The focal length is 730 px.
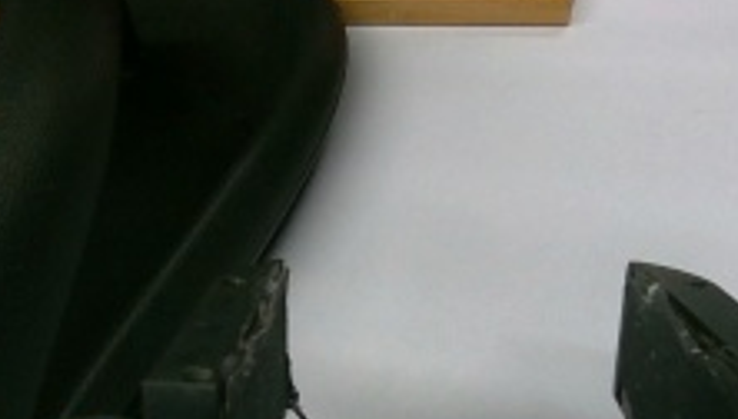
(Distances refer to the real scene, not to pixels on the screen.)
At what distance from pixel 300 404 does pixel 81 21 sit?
0.093 m

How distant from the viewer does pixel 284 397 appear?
3.81 inches

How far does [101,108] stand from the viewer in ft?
0.481

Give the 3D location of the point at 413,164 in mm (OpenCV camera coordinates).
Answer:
(12, -11, 191)

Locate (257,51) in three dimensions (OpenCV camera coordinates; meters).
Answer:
(-0.031, -0.044, 0.207)

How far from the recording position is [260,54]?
20.6 centimetres

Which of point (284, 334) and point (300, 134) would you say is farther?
point (300, 134)

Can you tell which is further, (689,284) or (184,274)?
(184,274)

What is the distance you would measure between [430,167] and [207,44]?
0.078 meters

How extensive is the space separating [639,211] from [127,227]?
0.120 meters

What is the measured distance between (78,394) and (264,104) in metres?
0.087

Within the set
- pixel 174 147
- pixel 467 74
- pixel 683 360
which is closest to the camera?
pixel 683 360

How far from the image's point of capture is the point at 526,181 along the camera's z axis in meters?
0.179

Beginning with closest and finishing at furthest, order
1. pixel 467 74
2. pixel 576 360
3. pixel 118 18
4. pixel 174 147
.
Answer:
pixel 576 360 < pixel 118 18 < pixel 174 147 < pixel 467 74

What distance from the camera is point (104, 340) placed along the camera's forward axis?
0.148m

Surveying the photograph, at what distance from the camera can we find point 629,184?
0.171m

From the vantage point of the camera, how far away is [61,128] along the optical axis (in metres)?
0.138

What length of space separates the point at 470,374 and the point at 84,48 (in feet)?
0.338

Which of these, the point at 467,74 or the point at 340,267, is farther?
the point at 467,74

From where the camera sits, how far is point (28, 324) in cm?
12.4

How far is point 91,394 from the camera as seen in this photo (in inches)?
5.40

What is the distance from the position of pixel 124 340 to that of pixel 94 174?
0.113 ft

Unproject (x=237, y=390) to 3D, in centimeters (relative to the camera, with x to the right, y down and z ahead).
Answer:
(-1.4, 1.9, 7.5)
